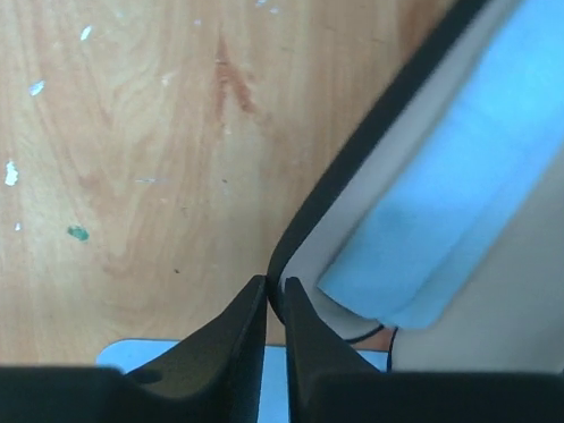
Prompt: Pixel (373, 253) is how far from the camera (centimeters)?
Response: 14.7 cm

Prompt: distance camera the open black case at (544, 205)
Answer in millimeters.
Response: 143 mm

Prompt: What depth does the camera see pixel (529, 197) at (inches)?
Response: 5.7 in

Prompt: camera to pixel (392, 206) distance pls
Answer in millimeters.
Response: 143 mm

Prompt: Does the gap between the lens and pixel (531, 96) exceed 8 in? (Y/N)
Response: N

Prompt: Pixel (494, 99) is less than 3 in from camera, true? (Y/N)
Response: N

